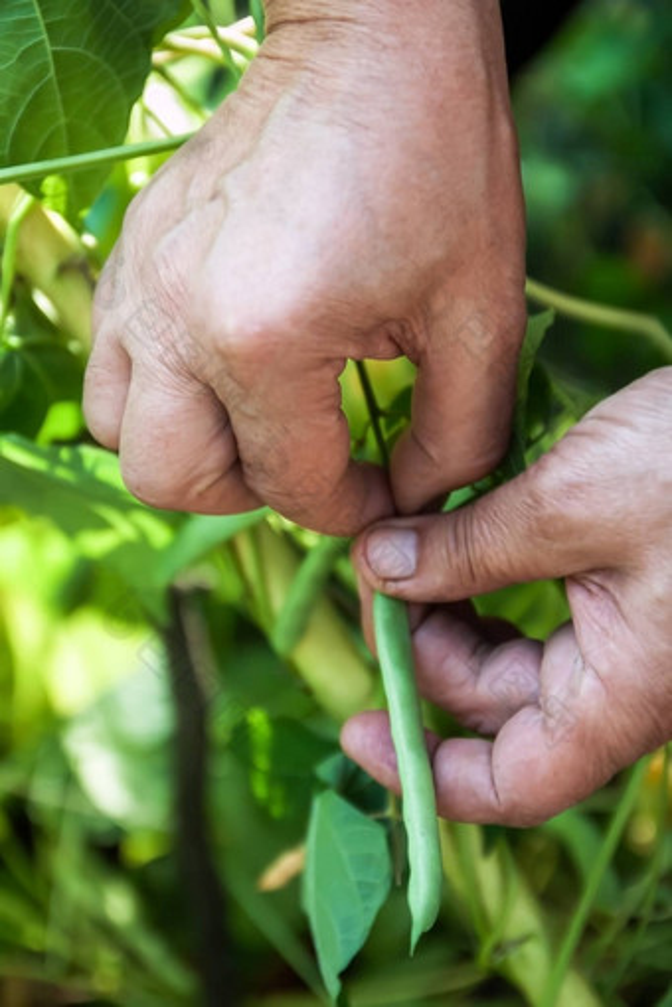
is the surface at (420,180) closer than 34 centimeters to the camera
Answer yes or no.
no
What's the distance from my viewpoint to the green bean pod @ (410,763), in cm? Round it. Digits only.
61
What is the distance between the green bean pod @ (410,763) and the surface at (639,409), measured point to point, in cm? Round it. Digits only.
12
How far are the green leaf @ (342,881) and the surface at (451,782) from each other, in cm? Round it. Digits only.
5
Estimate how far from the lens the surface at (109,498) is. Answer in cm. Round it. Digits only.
73
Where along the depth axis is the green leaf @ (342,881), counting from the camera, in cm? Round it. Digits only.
67
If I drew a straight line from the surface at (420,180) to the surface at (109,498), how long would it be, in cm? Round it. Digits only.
21
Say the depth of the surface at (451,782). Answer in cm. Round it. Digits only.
65
